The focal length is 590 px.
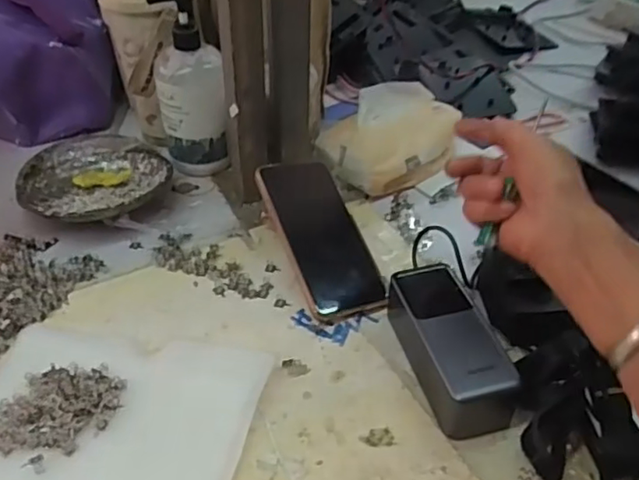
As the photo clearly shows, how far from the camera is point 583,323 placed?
37.0 centimetres

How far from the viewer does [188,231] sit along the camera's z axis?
580 mm

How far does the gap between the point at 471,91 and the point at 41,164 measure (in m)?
0.518

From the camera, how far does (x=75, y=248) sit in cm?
56.3

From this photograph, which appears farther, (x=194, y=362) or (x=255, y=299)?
(x=255, y=299)

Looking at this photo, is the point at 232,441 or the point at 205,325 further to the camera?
the point at 205,325

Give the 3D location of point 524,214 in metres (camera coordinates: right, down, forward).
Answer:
(0.137, -0.017, 0.395)

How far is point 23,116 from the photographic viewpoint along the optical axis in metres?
0.660

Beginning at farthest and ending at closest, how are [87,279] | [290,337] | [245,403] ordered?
[87,279]
[290,337]
[245,403]

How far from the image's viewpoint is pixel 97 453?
40.0 cm

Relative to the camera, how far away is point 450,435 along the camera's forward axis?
420 mm

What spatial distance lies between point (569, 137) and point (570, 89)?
11.9cm

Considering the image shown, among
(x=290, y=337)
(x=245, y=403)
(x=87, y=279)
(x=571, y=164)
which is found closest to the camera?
(x=571, y=164)

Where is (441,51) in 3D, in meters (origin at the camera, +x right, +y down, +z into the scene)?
(0.167, -0.258, 0.807)

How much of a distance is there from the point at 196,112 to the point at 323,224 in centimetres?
18.8

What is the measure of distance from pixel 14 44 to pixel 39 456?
44.8cm

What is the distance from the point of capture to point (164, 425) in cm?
41.0

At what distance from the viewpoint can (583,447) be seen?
1.370 ft

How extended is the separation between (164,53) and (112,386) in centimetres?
33.0

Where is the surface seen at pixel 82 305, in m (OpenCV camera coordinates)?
(-0.204, 0.057, 0.509)

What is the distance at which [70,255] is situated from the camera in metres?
0.556

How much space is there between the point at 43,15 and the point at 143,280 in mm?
341

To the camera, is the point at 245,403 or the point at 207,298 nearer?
the point at 245,403
